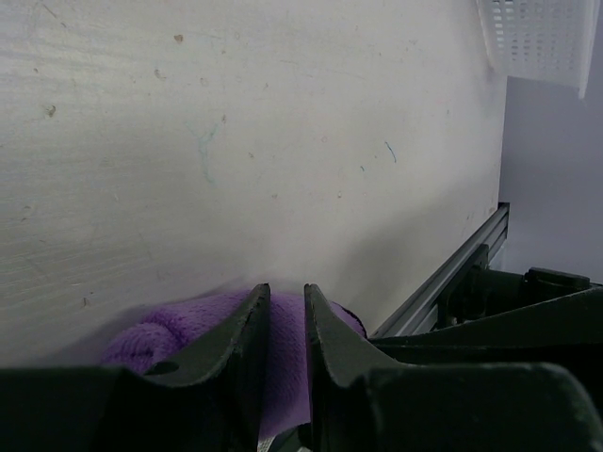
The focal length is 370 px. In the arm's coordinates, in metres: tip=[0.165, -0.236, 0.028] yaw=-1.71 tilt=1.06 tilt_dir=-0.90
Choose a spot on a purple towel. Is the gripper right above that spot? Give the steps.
Purple towel: at (172, 325)
Where the gripper would land: (244, 278)
Offset right in the image ≈ -0.046 m
Offset up in the image ≈ -0.002 m
Image right, in the arm's axes = (cos(yaw), sin(yaw)) = (cos(-1.71), sin(-1.71)) = (-0.139, -0.990)
Image up, in the arm's axes = (-sin(yaw), cos(yaw)) = (0.990, -0.139)
Move = offset right × image right + offset up × image up = -0.046 × (-0.139, -0.990) + (-0.002) × (0.990, -0.139) = (0.004, 0.046) m
New position = tip + move = (0.165, -0.236) + (0.004, 0.046) = (0.169, -0.190) m
Length of the move = √(0.004² + 0.046²) = 0.046 m
Lined up (within 0.02 m)? 0.046 ≥ 0.02, so no
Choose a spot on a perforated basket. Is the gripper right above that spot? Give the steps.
Perforated basket: at (539, 40)
Where the gripper would land: (244, 278)
Offset right in the image ≈ 0.379 m
Offset up in the image ≈ 0.189 m
Image right, in the arm's axes = (cos(yaw), sin(yaw)) = (cos(-1.71), sin(-1.71)) = (-0.139, -0.990)
Image up, in the arm's axes = (-sin(yaw), cos(yaw)) = (0.990, -0.139)
Move = offset right × image right + offset up × image up = 0.379 × (-0.139, -0.990) + 0.189 × (0.990, -0.139) = (0.134, -0.401) m
New position = tip + move = (0.165, -0.236) + (0.134, -0.401) = (0.299, -0.637) m
Length of the move = √(0.134² + (-0.401)²) = 0.423 m
Lined up (within 0.02 m)? 0.423 ≥ 0.02, so no
